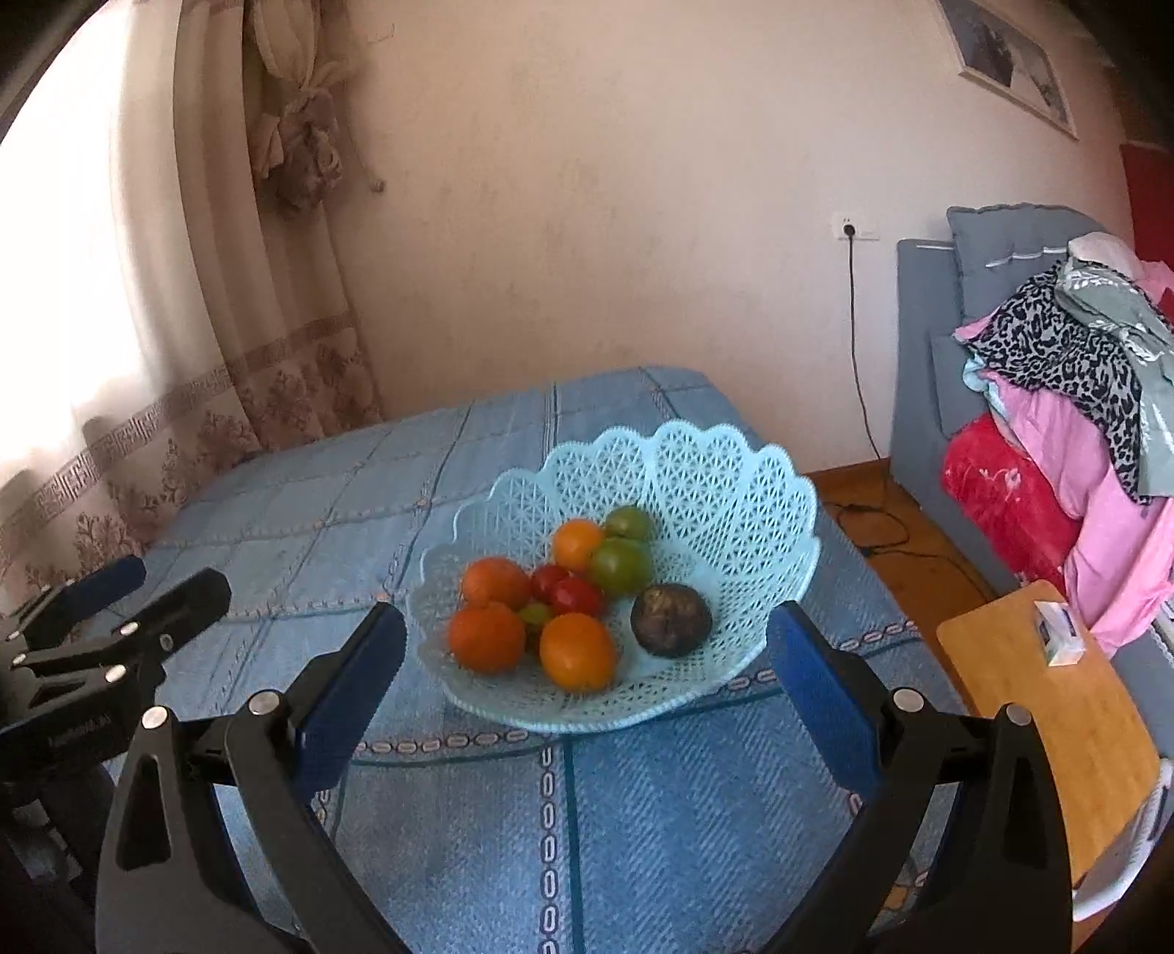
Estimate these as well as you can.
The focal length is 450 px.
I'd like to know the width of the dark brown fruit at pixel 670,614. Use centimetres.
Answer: approx. 3.8 centimetres
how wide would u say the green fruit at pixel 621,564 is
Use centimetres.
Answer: approx. 3.5 centimetres
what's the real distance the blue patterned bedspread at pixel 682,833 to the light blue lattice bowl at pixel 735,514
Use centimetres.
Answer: approx. 17.8 centimetres
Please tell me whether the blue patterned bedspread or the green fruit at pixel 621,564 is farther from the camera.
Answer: the green fruit
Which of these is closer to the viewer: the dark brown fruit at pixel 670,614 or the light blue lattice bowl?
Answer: the dark brown fruit
